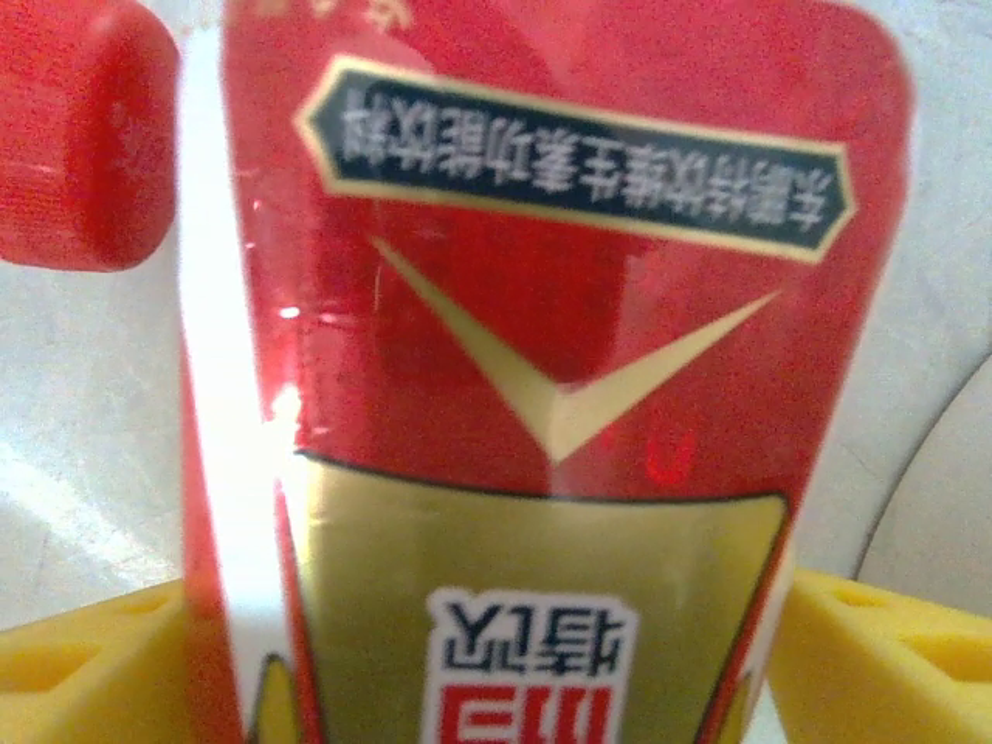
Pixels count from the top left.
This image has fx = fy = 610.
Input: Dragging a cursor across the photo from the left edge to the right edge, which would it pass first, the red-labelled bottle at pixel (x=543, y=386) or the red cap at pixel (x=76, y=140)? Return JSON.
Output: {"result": "the red cap"}
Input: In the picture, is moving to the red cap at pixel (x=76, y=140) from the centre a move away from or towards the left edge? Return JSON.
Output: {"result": "towards"}
